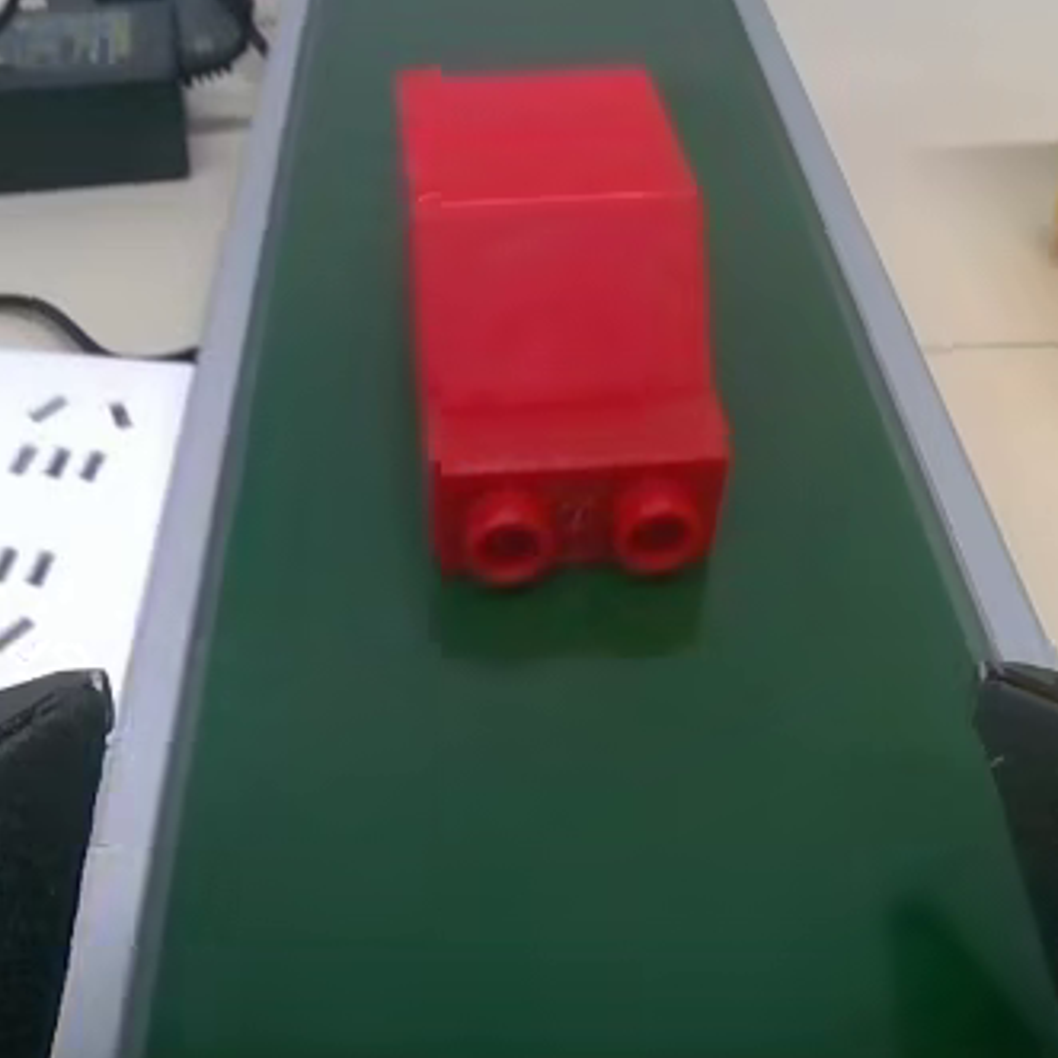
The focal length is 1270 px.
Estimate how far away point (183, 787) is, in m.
0.11
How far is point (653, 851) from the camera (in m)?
0.11
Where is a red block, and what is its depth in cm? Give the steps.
Position in the image: (544, 302)
Edge pixels: (416, 332), (709, 309)
Span in the image = √((709 − 416)² + (332 − 309)²) = 294 px
Physical span ≈ 3.1 cm
Distance = focal length × physical span / span in the image = 1270 × 3.1 / 294 = 13.4 cm
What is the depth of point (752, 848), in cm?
11.0
